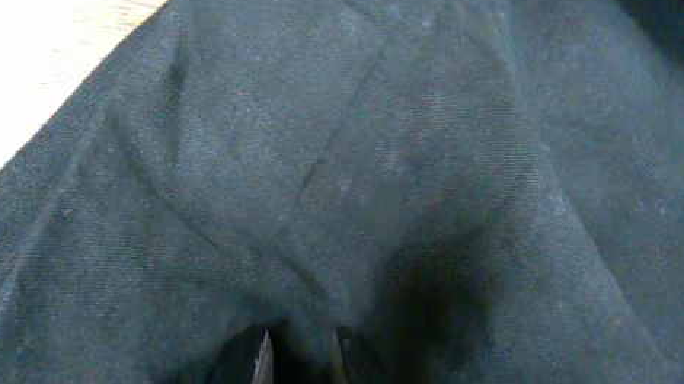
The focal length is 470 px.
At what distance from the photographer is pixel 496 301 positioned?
0.128 meters

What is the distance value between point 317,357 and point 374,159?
0.051 meters

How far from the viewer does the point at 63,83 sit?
9.5 cm

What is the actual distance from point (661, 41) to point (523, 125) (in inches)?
2.46

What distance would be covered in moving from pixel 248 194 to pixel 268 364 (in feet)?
0.126

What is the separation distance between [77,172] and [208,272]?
0.116 ft

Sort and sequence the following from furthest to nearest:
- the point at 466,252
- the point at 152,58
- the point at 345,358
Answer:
the point at 466,252, the point at 152,58, the point at 345,358

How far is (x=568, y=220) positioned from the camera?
0.138m

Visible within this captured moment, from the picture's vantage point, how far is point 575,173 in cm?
14.3

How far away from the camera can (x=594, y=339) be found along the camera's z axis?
0.441 feet

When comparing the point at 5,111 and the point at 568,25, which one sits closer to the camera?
the point at 5,111

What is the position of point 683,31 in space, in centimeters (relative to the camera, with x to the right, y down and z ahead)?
(11.0, -5.2, 15.9)

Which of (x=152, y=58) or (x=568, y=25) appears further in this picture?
(x=568, y=25)

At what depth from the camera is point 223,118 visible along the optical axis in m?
0.110

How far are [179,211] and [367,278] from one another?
0.160 feet

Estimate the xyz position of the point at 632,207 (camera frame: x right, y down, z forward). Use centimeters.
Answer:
(8.6, 0.4, 14.6)

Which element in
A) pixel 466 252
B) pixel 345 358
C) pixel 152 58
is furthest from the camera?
pixel 466 252

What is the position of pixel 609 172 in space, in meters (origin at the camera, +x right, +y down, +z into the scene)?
(0.078, -0.006, 0.144)

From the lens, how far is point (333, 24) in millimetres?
124

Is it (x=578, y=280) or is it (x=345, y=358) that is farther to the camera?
(x=578, y=280)

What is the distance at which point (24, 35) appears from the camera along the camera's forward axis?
9.2 cm

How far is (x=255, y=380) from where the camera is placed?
8.0cm
